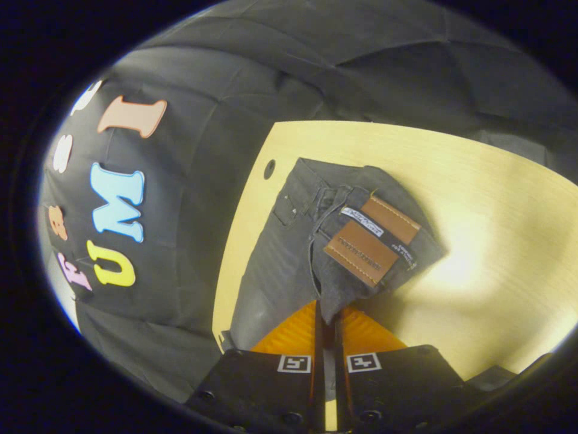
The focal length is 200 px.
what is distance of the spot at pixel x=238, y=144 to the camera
50.3 centimeters.

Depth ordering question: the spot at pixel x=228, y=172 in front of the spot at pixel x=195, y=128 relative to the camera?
Nope.

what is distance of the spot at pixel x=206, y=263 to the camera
65.7 centimeters.

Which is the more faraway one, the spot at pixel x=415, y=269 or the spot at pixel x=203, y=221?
The spot at pixel x=203, y=221.

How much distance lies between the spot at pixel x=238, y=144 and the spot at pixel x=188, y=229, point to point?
33.8 centimeters.

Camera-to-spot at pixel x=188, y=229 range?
57.5 centimeters.

